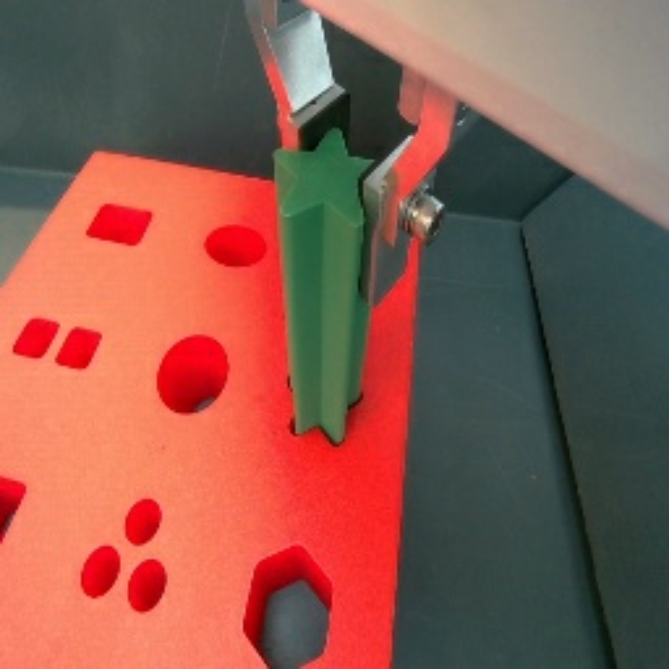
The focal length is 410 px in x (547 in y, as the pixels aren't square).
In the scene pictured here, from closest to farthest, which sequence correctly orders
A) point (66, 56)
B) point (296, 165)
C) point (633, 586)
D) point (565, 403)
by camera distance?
point (296, 165)
point (633, 586)
point (565, 403)
point (66, 56)

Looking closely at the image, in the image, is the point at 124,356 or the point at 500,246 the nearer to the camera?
the point at 124,356

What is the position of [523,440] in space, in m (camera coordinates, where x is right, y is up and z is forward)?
(0.125, -0.051, 0.258)

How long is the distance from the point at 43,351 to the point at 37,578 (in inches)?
3.92

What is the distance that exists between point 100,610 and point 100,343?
0.098 metres

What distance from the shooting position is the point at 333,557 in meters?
0.169

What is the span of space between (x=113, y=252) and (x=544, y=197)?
0.321m

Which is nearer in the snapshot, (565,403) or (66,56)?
(565,403)

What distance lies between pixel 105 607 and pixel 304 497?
0.279 ft

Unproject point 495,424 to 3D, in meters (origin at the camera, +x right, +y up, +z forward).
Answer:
(0.108, -0.044, 0.262)

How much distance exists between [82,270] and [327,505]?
0.178 meters

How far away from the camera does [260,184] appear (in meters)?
0.278

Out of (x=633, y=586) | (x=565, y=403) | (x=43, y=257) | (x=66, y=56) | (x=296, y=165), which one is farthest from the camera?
(x=66, y=56)

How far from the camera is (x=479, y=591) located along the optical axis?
216mm

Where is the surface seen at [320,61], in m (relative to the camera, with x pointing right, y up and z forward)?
(-0.002, 0.070, 0.138)

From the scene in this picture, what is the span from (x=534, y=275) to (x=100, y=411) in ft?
0.997

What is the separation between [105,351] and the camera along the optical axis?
209mm

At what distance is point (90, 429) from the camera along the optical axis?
19.3 cm

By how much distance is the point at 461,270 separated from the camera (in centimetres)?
32.1

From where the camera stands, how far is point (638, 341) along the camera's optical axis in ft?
0.773

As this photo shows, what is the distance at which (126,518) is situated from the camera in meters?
0.177

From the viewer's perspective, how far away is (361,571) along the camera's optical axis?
168 mm

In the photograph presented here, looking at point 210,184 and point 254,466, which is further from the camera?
point 210,184
